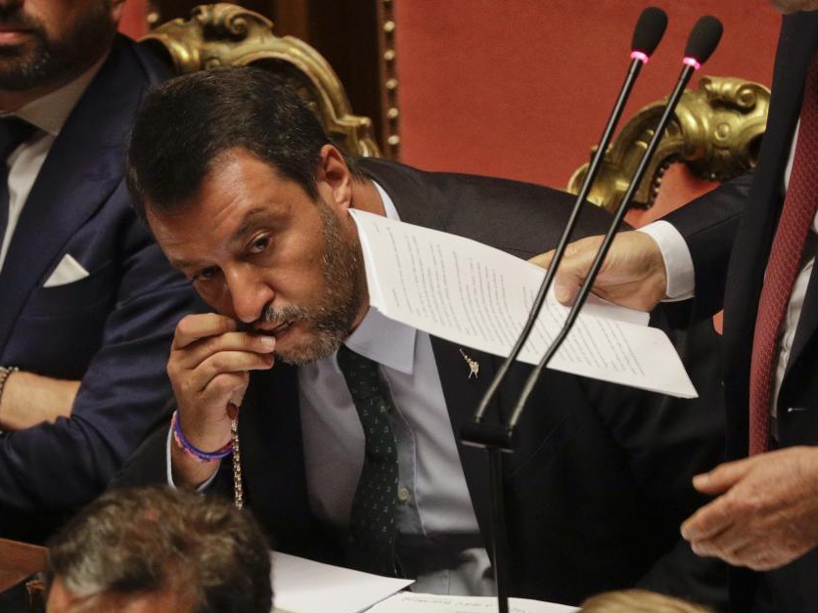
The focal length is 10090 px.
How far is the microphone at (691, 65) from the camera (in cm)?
746.0
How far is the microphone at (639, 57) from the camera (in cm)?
747.5
